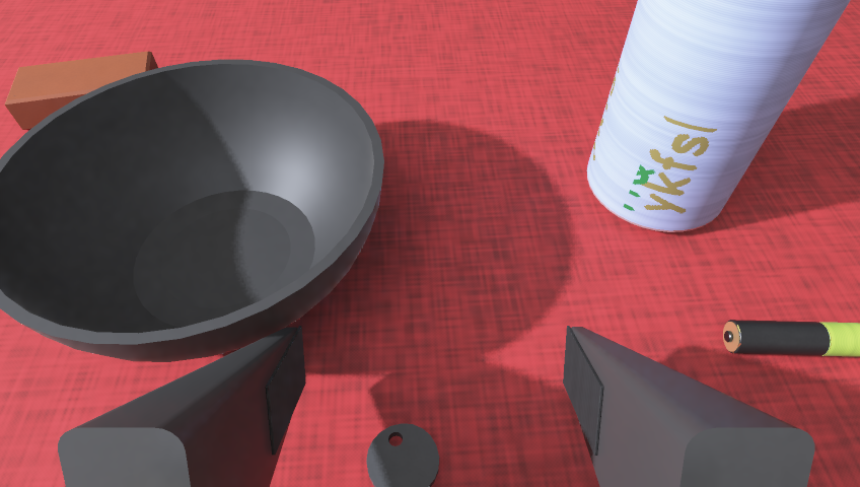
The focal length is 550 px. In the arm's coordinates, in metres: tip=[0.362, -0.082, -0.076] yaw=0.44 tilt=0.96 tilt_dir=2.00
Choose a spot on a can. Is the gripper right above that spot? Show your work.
Can: at (699, 102)
Spot straight below the gripper: (433, 387)
Offset right in the image ≈ 0.077 m
Offset up in the image ≈ 0.061 m
Image right, in the arm's axes = (cos(yaw), sin(yaw)) = (cos(0.44), sin(0.44)) = (0.905, 0.426)
Image up, in the arm's axes = (-sin(yaw), cos(yaw)) = (-0.426, 0.905)
Move = offset right × image right + offset up × image up = 0.077 × (0.905, 0.426) + 0.061 × (-0.426, 0.905) = (0.044, 0.088) m
New position = tip + move = (0.362, -0.082) + (0.044, 0.088) = (0.406, 0.006) m
Distance to move = √(0.044² + 0.088²) = 0.098 m
Lined up (within 0.02 m)? 0.098 ≥ 0.02, so no
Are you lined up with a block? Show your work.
Block: at (67, 83)
Spot straight below the gripper: (433, 387)
Offset right in the image ≈ -0.159 m
Offset up in the image ≈ 0.131 m
Image right, in the arm's axes = (cos(yaw), sin(yaw)) = (cos(0.44), sin(0.44)) = (0.905, 0.426)
Image up, in the arm's axes = (-sin(yaw), cos(yaw)) = (-0.426, 0.905)
Move = offset right × image right + offset up × image up = -0.159 × (0.905, 0.426) + 0.131 × (-0.426, 0.905) = (-0.200, 0.051) m
New position = tip + move = (0.362, -0.082) + (-0.200, 0.051) = (0.162, -0.031) m
Distance to move = √((-0.200)² + 0.051²) = 0.206 m
Lined up (within 0.02 m)? 0.206 ≥ 0.02, so no
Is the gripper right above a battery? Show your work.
Battery: at (792, 338)
Spot straight below the gripper: (433, 387)
Offset right in the image ≈ 0.109 m
Offset up in the image ≈ 0.012 m
Image right, in the arm's axes = (cos(yaw), sin(yaw)) = (cos(0.44), sin(0.44)) = (0.905, 0.426)
Image up, in the arm's axes = (-sin(yaw), cos(yaw)) = (-0.426, 0.905)
Move = offset right × image right + offset up × image up = 0.109 × (0.905, 0.426) + 0.012 × (-0.426, 0.905) = (0.094, 0.057) m
New position = tip + move = (0.362, -0.082) + (0.094, 0.057) = (0.456, -0.025) m
Distance to move = √(0.094² + 0.057²) = 0.110 m
Lined up (within 0.02 m)? 0.110 ≥ 0.02, so no
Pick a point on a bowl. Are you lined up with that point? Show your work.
Bowl: at (186, 209)
Spot straight below the gripper: (433, 387)
Offset right in the image ≈ -0.093 m
Offset up in the image ≈ 0.068 m
Image right, in the arm's axes = (cos(yaw), sin(yaw)) = (cos(0.44), sin(0.44)) = (0.905, 0.426)
Image up, in the arm's axes = (-sin(yaw), cos(yaw)) = (-0.426, 0.905)
Move = offset right × image right + offset up × image up = -0.093 × (0.905, 0.426) + 0.068 × (-0.426, 0.905) = (-0.113, 0.022) m
New position = tip + move = (0.362, -0.082) + (-0.113, 0.022) = (0.249, -0.060) m
Distance to move = √((-0.113)² + 0.022²) = 0.115 m
Lined up (within 0.02 m)? 0.115 ≥ 0.02, so no
